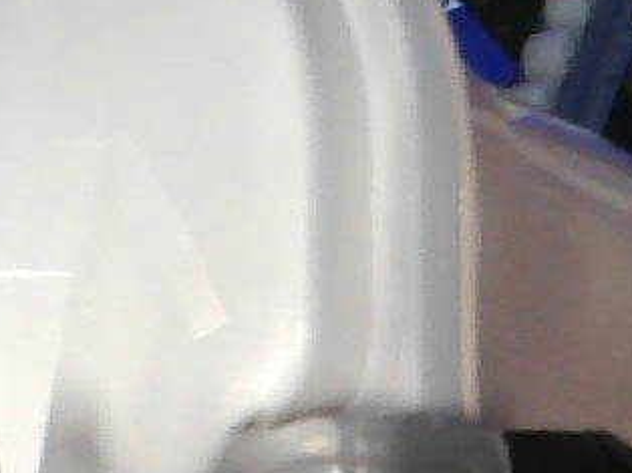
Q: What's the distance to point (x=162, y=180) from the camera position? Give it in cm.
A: 13.9 centimeters
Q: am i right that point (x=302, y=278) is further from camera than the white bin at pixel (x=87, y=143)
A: no
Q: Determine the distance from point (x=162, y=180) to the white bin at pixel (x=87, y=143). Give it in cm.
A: 2.1 centimeters
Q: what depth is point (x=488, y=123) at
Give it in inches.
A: 5.3 inches
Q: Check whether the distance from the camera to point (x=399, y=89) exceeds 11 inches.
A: no
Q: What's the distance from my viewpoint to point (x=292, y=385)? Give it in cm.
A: 11.7 centimeters
